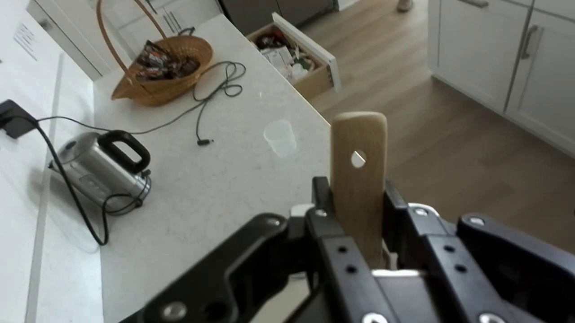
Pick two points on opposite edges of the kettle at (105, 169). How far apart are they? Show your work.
Actual size ≈ 17.6 cm
Opposite edges: (85, 196), (133, 136)
Size in the image = √((133 − 85)² + (196 − 136)²) = 77 px
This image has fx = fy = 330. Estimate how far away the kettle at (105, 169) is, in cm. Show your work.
Depth = focal length × actual size ÷ size in the image = 330 × 17.6 ÷ 77 = 75.4 cm
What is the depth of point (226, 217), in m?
0.72
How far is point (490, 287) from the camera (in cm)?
8.1
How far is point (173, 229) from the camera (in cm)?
75.2
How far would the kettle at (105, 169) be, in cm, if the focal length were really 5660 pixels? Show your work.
Depth = focal length × actual size ÷ size in the image = 5660 × 17.6 ÷ 77 = 1293.7 cm
